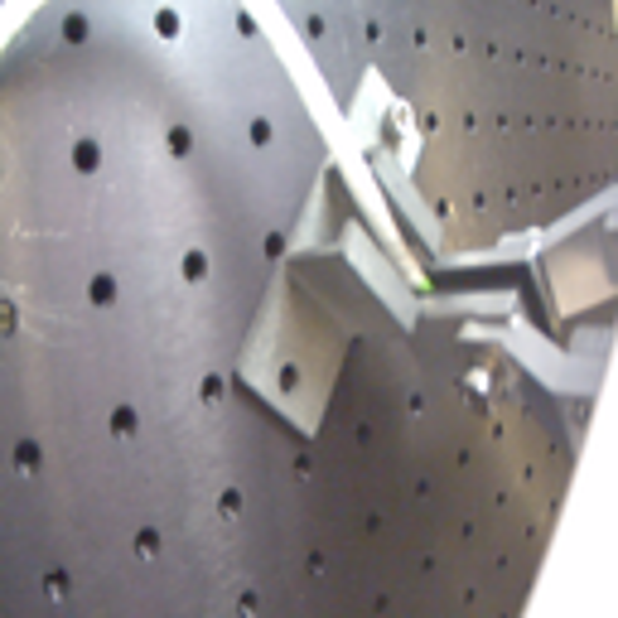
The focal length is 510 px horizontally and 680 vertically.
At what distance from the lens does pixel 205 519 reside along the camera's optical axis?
0.130m

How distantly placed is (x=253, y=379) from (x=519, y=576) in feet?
0.572

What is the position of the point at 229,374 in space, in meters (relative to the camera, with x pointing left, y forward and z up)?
(0.022, 0.134, -0.012)

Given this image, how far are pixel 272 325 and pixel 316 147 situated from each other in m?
0.044

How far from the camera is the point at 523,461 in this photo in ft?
0.739

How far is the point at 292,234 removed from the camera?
0.472ft

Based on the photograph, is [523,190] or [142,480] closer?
[142,480]

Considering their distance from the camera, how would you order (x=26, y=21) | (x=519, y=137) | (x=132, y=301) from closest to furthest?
(x=26, y=21) → (x=132, y=301) → (x=519, y=137)

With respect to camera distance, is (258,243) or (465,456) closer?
(258,243)

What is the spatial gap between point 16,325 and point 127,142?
0.043m

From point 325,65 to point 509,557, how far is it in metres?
0.186

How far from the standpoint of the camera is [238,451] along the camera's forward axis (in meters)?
0.136

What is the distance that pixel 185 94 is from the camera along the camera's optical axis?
0.410 feet

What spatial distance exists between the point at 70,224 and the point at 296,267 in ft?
0.200

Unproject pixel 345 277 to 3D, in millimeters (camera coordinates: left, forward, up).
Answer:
(-8, 129, 7)

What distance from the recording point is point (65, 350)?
0.108m

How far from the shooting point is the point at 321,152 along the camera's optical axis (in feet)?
0.496

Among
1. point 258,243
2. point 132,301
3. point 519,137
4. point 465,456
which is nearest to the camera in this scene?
point 132,301

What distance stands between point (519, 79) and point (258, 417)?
0.574ft

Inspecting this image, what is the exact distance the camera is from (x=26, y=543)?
10.2 centimetres

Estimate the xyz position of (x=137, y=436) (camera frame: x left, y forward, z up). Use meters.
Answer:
(0.043, 0.119, -0.023)

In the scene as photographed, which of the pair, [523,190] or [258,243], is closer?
[258,243]

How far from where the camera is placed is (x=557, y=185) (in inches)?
9.72
